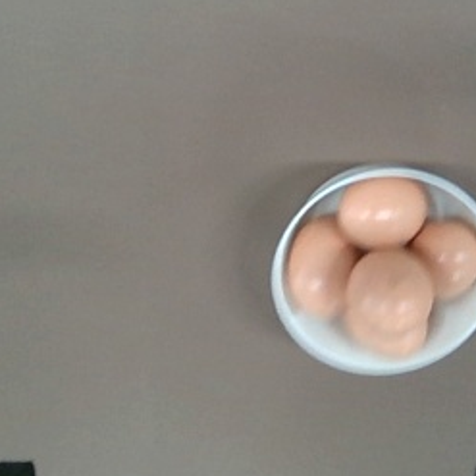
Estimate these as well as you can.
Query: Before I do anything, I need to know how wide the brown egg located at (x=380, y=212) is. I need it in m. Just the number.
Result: 0.047
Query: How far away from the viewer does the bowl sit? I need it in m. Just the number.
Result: 0.408
